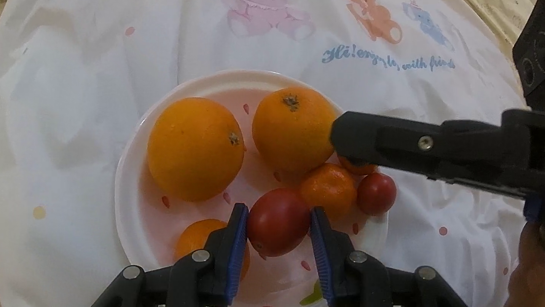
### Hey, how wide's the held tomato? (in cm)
3.4 centimetres

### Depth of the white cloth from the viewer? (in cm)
13.8 centimetres

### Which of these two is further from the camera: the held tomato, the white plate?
the white plate

